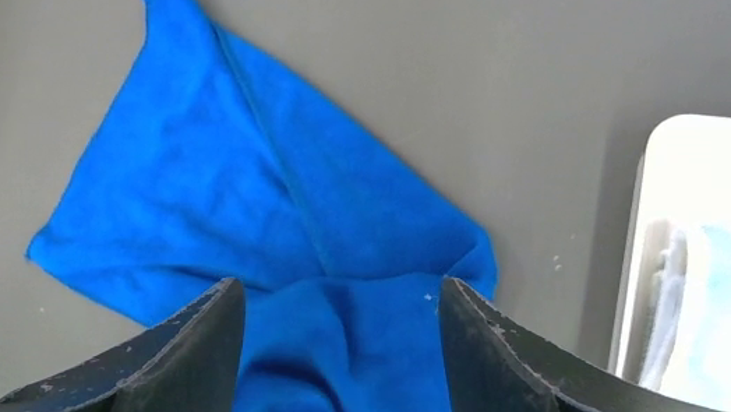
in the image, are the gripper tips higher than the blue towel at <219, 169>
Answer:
No.
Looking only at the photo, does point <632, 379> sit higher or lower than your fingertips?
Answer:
Point <632, 379> is lower in the photo.
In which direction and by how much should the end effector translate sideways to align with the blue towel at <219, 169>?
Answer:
0.088m to the left to line up with the blue towel at <219, 169>.
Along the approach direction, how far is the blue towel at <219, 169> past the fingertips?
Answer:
Still 0.186m.
